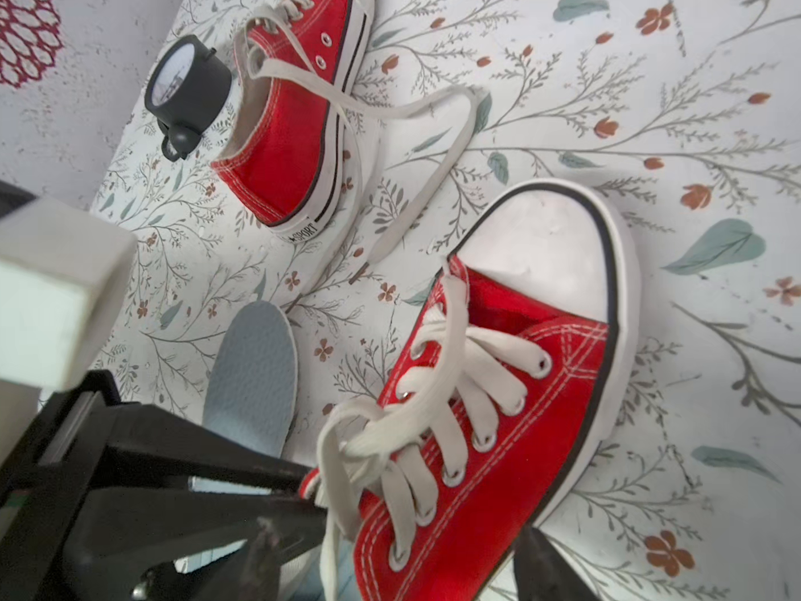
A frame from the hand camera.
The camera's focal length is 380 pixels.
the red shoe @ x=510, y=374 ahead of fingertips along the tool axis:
5.9 centimeters
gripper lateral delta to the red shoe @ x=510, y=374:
Right: 4.1 centimeters
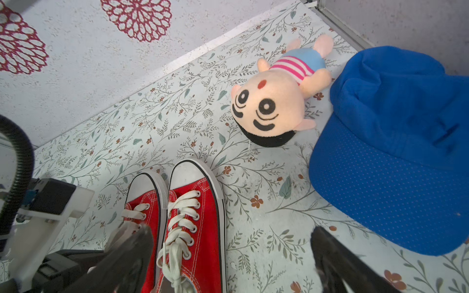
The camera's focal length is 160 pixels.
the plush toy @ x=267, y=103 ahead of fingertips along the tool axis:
15.9 centimeters
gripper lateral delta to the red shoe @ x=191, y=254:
Left: 5.0 centimeters
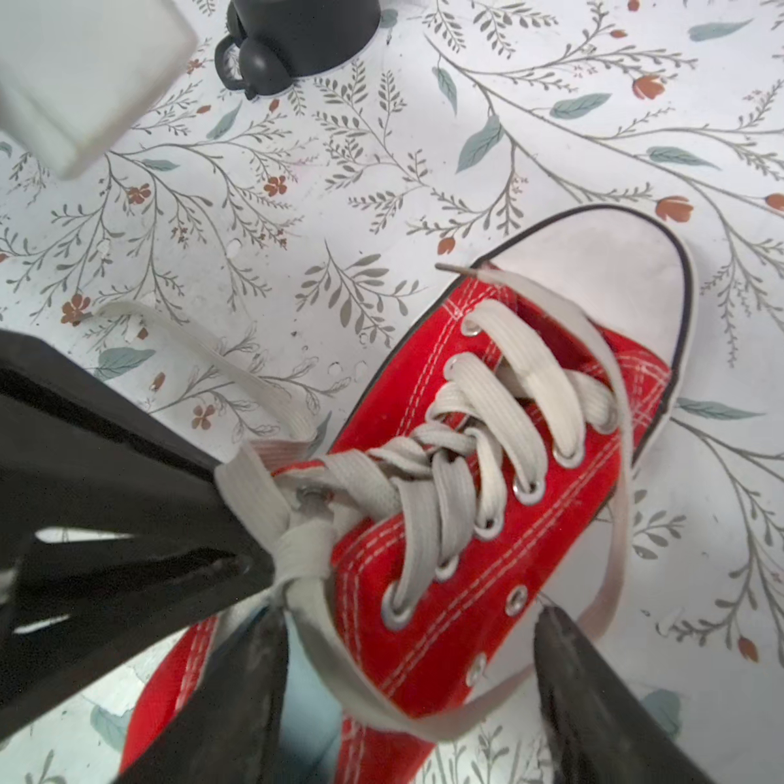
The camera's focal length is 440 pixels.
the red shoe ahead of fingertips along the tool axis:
4.2 centimeters
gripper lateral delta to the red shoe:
Right: 2.3 centimeters
